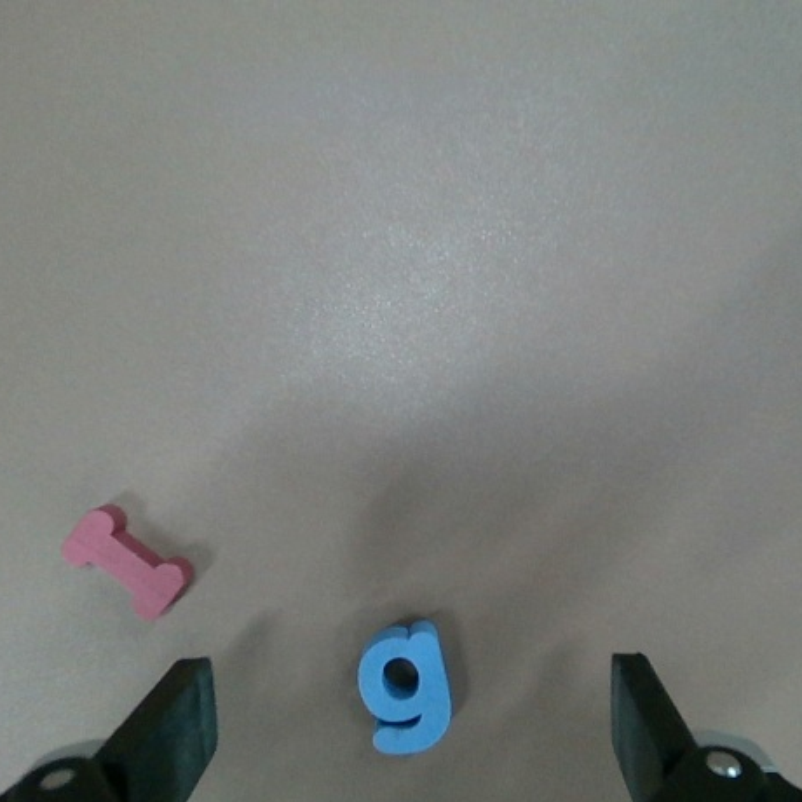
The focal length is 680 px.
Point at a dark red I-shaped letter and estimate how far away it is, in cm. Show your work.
Location: (129, 562)
Edge pixels: (77, 523), (176, 597)
Apparent size = sqrt((176 - 77)^2 + (597 - 523)^2) = 124 px
Real size: about 3.3 cm
Distance from the camera = focal length * real size / apparent size = 680 * 3.3 / 124 = 18.1 cm
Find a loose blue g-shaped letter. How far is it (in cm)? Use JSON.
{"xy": [405, 687], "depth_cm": 18.8}
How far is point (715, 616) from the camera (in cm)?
19.3
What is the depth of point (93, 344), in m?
0.182
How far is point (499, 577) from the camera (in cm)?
19.0
